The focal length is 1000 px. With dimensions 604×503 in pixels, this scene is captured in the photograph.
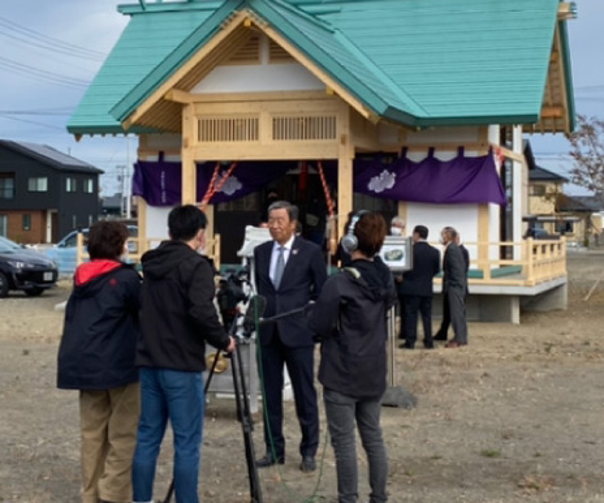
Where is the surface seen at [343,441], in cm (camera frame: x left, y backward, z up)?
(-23, -566, -107)

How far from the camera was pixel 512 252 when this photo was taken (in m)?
21.0

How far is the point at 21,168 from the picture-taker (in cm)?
6434

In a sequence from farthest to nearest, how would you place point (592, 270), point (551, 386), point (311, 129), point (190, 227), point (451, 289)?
point (592, 270), point (311, 129), point (451, 289), point (551, 386), point (190, 227)

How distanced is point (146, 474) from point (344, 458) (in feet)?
3.65

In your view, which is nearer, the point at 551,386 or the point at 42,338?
the point at 551,386

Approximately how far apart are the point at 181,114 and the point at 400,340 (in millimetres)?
6132

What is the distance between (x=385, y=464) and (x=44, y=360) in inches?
292

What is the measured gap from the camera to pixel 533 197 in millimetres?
69558

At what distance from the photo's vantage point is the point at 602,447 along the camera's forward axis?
7.89m

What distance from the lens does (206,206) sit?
18.8m

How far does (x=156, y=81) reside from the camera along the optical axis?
640 inches

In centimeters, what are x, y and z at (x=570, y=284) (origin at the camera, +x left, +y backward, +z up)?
(-713, -2674, -88)

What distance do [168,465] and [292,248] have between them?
179 centimetres

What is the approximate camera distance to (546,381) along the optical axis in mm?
10944

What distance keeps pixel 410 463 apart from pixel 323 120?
10113 mm

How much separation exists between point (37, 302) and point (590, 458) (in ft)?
49.1

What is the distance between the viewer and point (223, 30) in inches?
632

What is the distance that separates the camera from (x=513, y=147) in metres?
20.9

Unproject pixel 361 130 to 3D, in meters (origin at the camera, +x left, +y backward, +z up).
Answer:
(-1.03, -17.35, 2.09)

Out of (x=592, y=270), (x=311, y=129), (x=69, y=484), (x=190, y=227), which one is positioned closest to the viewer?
(x=190, y=227)

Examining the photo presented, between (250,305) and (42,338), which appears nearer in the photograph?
(250,305)

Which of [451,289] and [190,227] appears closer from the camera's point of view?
[190,227]
